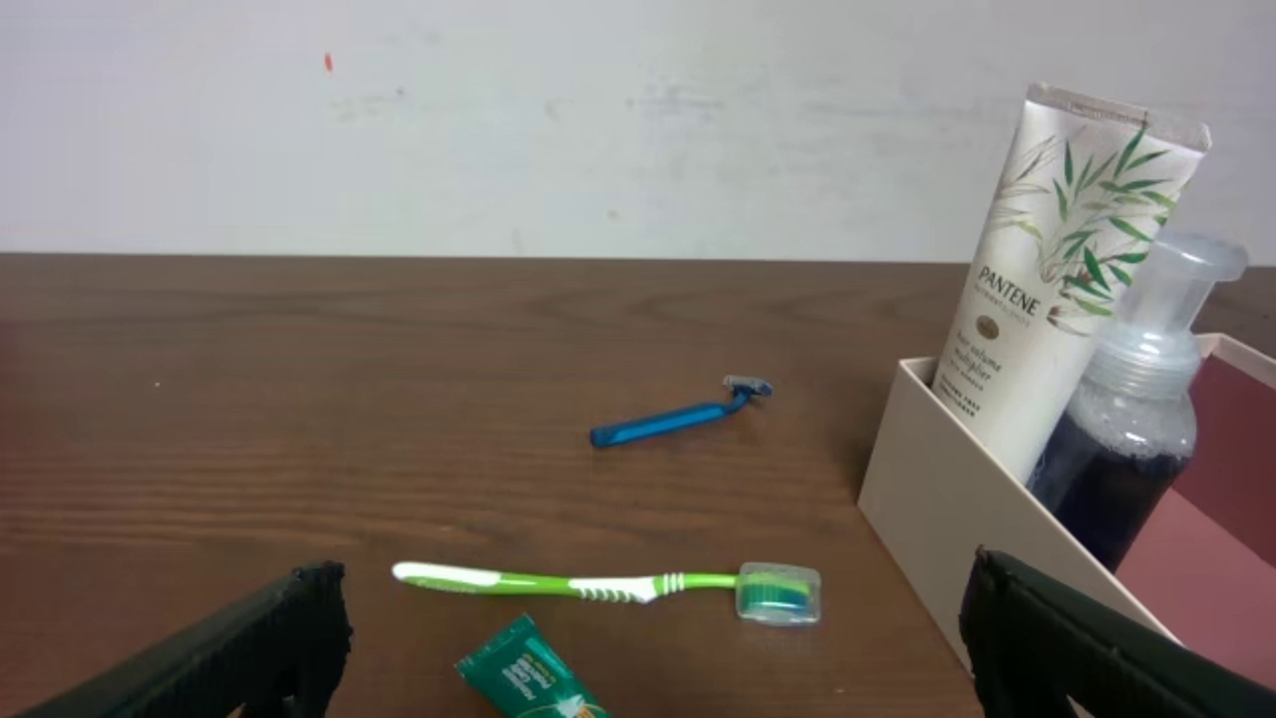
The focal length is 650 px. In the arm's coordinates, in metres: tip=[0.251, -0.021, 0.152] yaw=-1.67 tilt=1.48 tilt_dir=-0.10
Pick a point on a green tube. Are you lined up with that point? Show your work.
Green tube: at (515, 669)
Where the gripper would land if lowered vertically: below the image
Error right in the image ≈ -0.040 m
Error up in the image ≈ 0.088 m
Image right, in the arm's axes = (cos(yaw), sin(yaw)) = (cos(-1.67), sin(-1.67)) = (-0.099, -0.995)
Image up, in the arm's axes = (-sin(yaw), cos(yaw)) = (0.995, -0.099)
Move = error right × image right + error up × image up = -0.040 × (-0.099, -0.995) + 0.088 × (0.995, -0.099) = (0.092, 0.031) m
Target = tip + move = (0.251, -0.021) + (0.092, 0.031) = (0.343, 0.010) m
Length of the move = √(0.092² + 0.031²) = 0.097 m
Lined up (within 0.02 m)? 0.097 ≥ 0.02, so no
